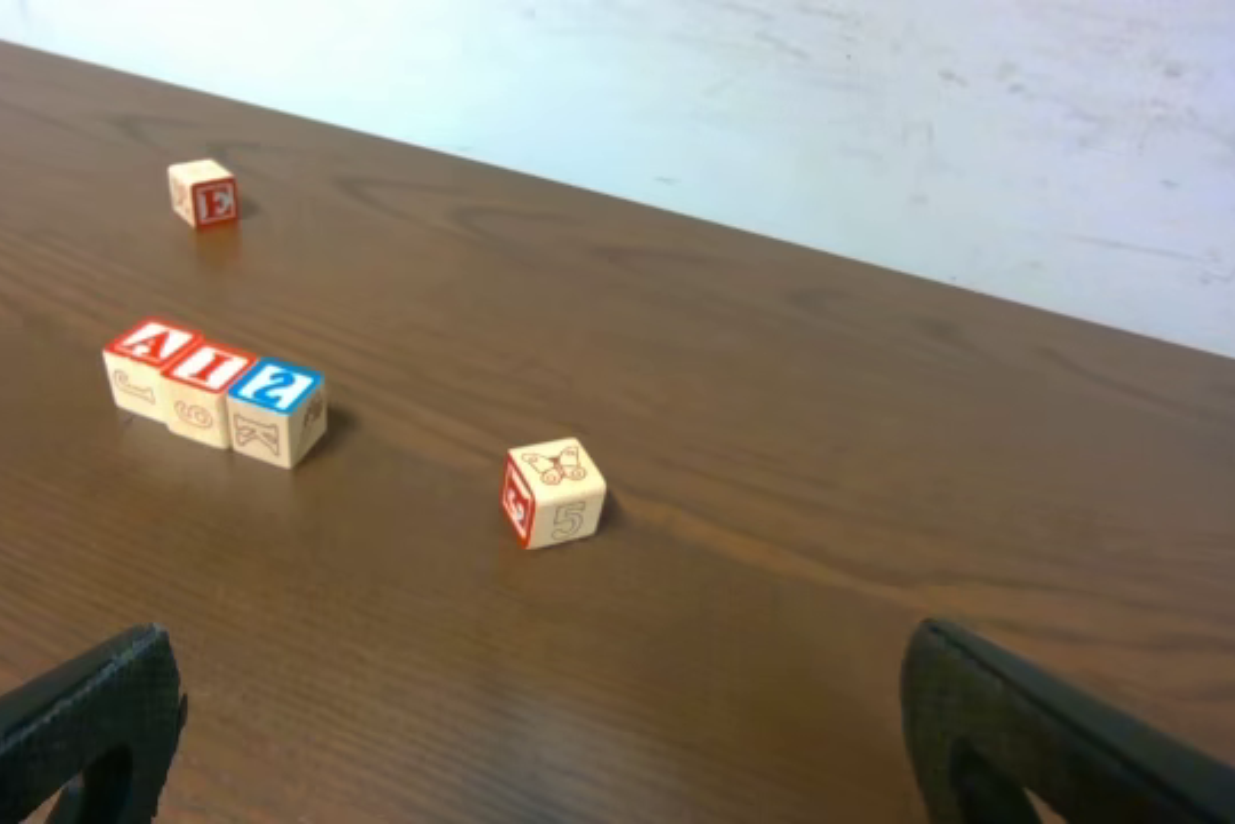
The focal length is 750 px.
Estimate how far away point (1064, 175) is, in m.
0.517
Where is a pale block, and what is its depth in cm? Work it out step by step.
Location: (197, 381)
Endpoints: (187, 436), (214, 344)
Apparent size = sqrt((214 - 187)^2 + (436 - 344)^2) = 96 px
Physical size ≈ 4.0 cm
Depth = focal length * physical size / apparent size = 750 * 4.0 / 96 = 31.2 cm
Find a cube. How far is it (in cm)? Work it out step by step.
Location: (202, 181)
Endpoints: (199, 160), (209, 226)
Apparent size = sqrt((209 - 199)^2 + (226 - 160)^2) = 67 px
Physical size ≈ 4.0 cm
Depth = focal length * physical size / apparent size = 750 * 4.0 / 67 = 44.8 cm
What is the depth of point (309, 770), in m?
0.216
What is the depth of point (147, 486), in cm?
29.0
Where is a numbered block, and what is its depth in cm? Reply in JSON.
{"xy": [552, 495], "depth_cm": 27.7}
